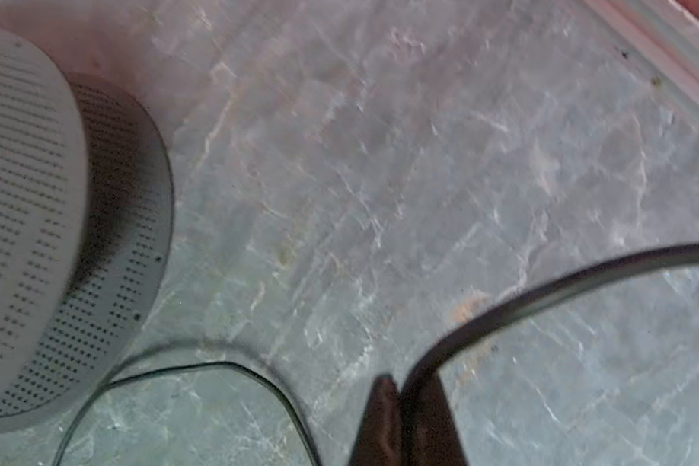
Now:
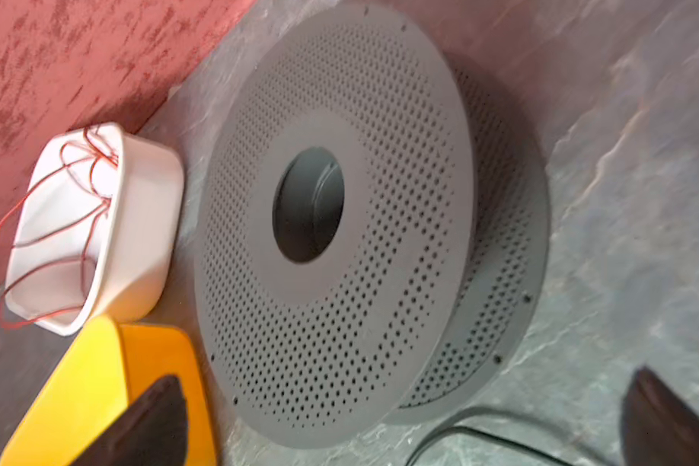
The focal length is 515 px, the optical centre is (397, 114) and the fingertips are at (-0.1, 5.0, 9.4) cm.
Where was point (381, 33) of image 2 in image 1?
out of view
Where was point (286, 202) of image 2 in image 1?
out of view
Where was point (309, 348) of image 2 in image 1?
out of view
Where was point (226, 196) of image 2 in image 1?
out of view
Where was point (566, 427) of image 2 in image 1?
[194, 341]
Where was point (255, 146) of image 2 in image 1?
out of view
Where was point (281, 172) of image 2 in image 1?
out of view
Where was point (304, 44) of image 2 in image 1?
out of view
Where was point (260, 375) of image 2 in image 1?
out of view
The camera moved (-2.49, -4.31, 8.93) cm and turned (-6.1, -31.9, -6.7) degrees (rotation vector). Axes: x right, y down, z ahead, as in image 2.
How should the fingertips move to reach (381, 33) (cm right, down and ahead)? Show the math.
In image 1: out of view, so can't triangulate
Depth ≈ 25.1 cm
Right of the camera ≈ -0.7 cm
Down from the camera ≈ -3.7 cm
Offset = (right, down, depth) − fingertips = (-0.7, -3.7, 25.1) − (-0.1, 5.0, 9.4) = (-0.6, -8.7, 15.7) cm
Would closing now pinch that exact spot? no
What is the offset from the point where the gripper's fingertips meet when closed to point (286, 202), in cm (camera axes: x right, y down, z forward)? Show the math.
In image 1: out of view, so can't triangulate
Depth ≈ 28.2 cm
Right of the camera ≈ -6.1 cm
Down from the camera ≈ 4.6 cm
Offset = (right, down, depth) − fingertips = (-6.1, 4.6, 28.2) − (-0.1, 5.0, 9.4) = (-6.0, -0.4, 18.8) cm
Would closing now pinch that exact spot? no
